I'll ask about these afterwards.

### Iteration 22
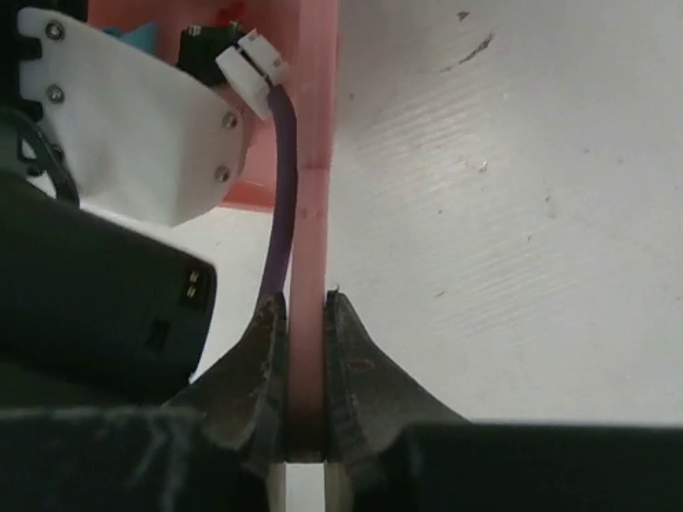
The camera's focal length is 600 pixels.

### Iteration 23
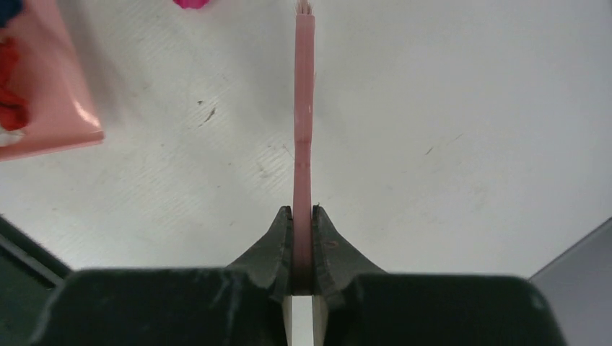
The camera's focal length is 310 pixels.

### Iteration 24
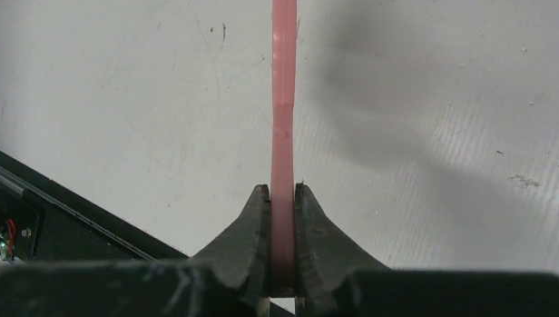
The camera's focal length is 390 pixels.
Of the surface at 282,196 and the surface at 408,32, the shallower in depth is the surface at 282,196.
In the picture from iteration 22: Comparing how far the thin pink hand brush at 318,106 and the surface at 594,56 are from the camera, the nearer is the thin pink hand brush at 318,106.
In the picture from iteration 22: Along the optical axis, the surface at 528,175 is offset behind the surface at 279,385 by 19cm.
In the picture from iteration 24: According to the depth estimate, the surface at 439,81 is 29cm from the camera.
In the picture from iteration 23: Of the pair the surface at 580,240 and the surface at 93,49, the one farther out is the surface at 580,240.
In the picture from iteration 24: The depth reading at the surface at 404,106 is 30cm.
